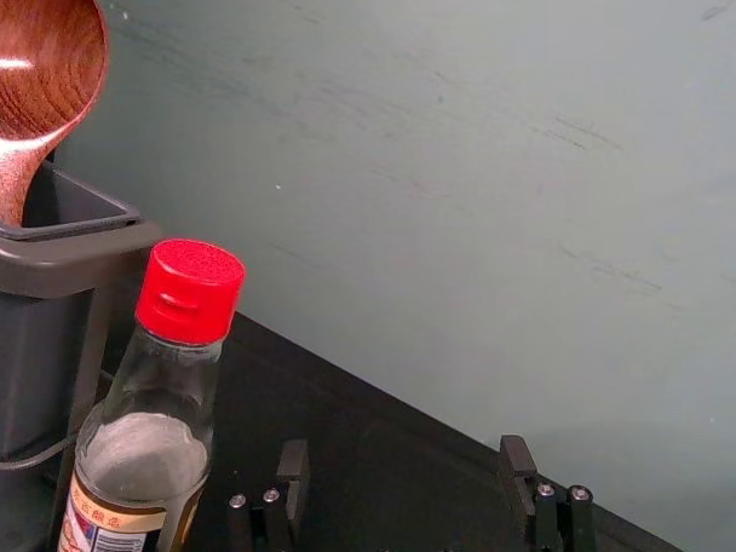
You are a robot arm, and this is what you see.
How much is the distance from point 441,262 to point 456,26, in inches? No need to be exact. That's roughly 12 in.
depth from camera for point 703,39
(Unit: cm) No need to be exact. Looks like 53 cm.
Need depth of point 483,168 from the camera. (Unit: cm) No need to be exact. Its depth is about 64 cm.
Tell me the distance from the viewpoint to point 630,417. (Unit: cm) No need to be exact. 67 cm from the camera.
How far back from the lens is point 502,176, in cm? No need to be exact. Its depth is about 63 cm.
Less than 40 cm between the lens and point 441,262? No.
